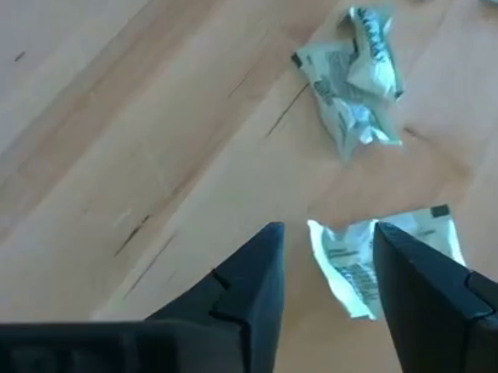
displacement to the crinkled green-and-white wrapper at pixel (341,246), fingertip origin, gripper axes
Right 4 millimeters, down 16 millimeters, forward 27 millimeters
